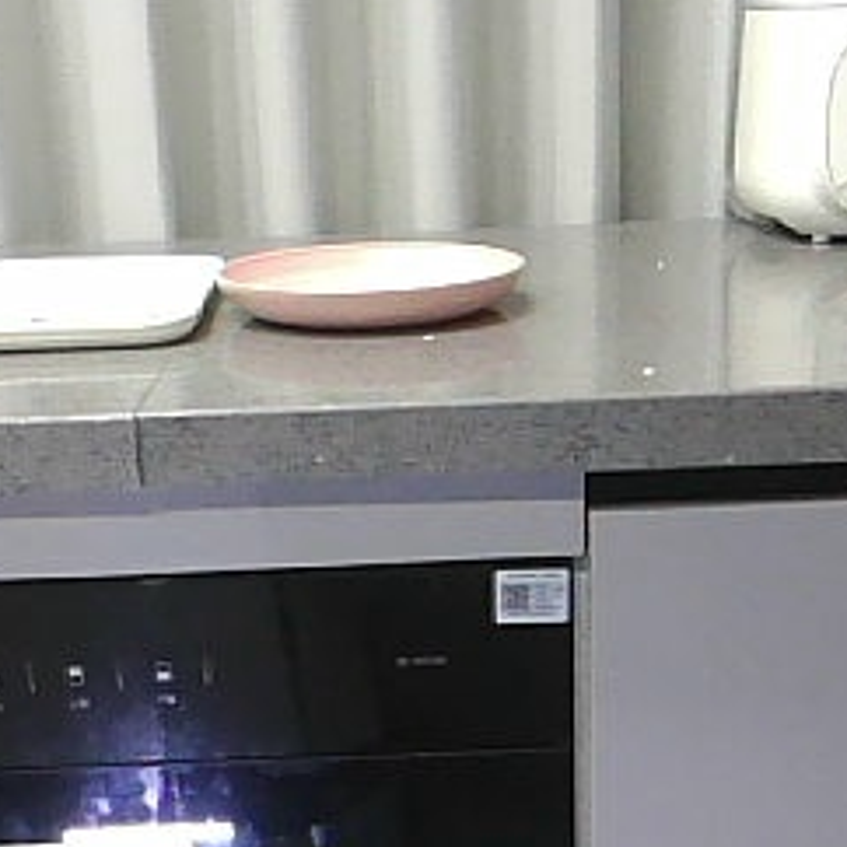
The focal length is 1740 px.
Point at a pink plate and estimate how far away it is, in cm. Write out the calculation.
Position in the image: (348, 285)
Opposite edges: (218, 285), (512, 285)
Span in pixels = 512 - 218 = 294 px
Physical span ~ 19.4 cm
Depth = focal length * physical span / span in pixels = 1740 * 19.4 / 294 = 114.8 cm
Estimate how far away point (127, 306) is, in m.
1.126
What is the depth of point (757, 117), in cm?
131.5
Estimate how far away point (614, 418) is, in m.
0.876
